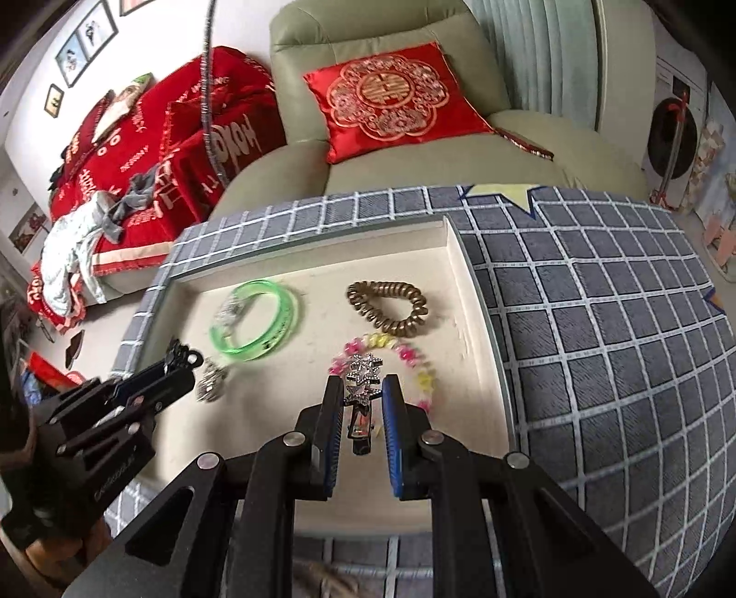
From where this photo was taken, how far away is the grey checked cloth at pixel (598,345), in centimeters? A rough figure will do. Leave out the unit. 15
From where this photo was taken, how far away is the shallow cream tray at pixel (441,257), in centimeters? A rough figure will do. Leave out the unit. 23
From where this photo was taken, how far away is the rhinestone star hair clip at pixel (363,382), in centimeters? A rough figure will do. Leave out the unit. 13
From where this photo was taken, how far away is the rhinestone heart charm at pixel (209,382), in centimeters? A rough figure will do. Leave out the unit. 20
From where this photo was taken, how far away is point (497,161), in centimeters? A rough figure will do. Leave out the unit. 44
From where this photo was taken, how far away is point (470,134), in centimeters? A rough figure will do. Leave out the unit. 53
